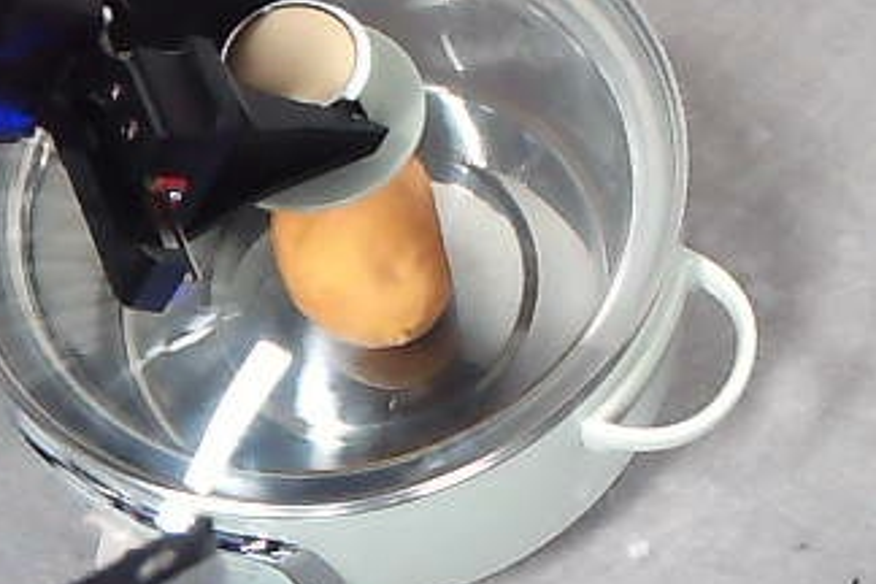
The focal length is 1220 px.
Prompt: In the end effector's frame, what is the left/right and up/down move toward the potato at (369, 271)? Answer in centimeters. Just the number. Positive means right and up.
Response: [-7, -7]

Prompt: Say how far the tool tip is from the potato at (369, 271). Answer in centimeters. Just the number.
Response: 30

